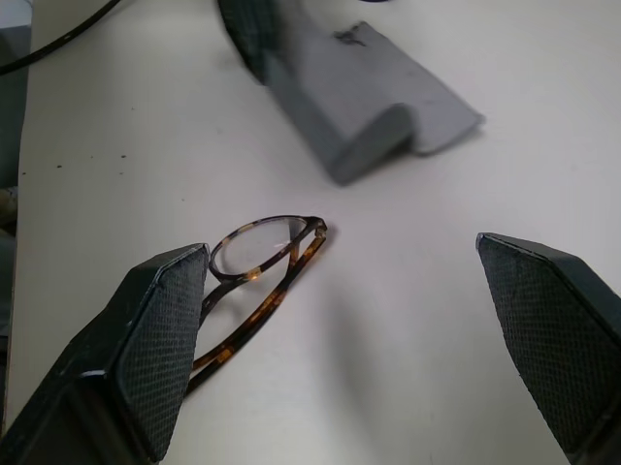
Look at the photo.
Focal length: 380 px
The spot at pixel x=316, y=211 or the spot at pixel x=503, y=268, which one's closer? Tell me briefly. Looks like the spot at pixel x=503, y=268.
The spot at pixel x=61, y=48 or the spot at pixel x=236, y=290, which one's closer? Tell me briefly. Looks like the spot at pixel x=236, y=290.
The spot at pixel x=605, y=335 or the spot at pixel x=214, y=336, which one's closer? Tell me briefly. Looks like the spot at pixel x=605, y=335.
